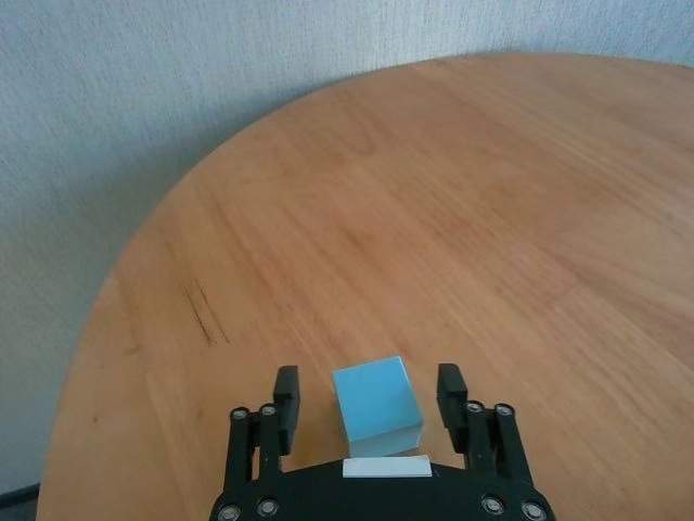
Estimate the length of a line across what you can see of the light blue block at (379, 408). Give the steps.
Real size: about 3.0 cm
Opposite edges: (341, 417), (416, 400)
Size in pixels = sqrt((416 - 341)^2 + (417 - 400)^2) = 77 px
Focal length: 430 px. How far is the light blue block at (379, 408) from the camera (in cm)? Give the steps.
Distance = focal length * real size / size in pixels = 430 * 3.0 / 77 = 16.8 cm
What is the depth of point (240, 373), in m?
0.21
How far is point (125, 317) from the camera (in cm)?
23.7
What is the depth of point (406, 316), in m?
0.23
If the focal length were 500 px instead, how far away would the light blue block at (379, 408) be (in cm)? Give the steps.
Distance = focal length * real size / size in pixels = 500 * 3.0 / 77 = 19.5 cm
